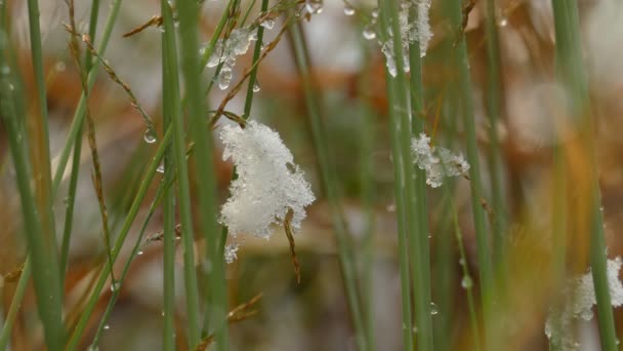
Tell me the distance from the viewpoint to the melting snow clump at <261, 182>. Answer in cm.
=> 30.4 centimetres
